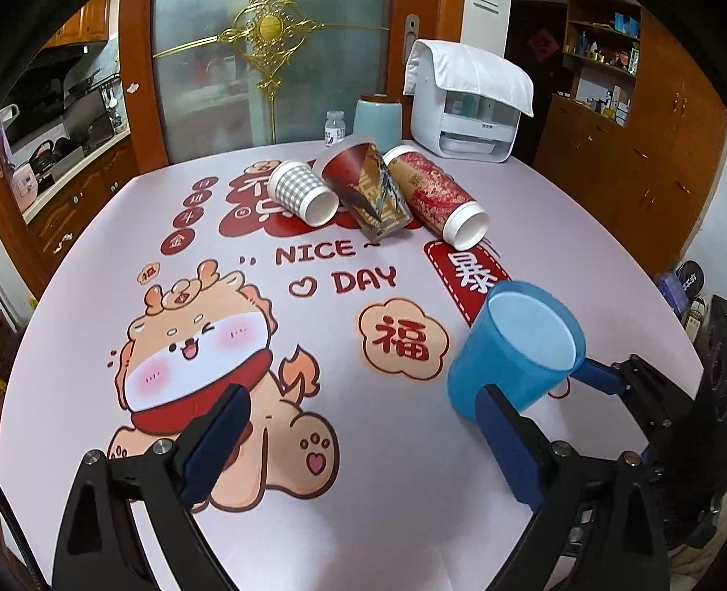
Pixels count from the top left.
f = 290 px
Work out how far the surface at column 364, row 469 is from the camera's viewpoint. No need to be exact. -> Approx. 0.17 m.
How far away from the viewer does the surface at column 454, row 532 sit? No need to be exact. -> Approx. 0.14 m.
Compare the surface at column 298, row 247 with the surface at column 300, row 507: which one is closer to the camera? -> The surface at column 300, row 507.
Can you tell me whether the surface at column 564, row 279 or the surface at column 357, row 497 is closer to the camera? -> The surface at column 357, row 497.
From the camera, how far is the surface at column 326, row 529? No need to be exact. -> Approx. 0.14 m.
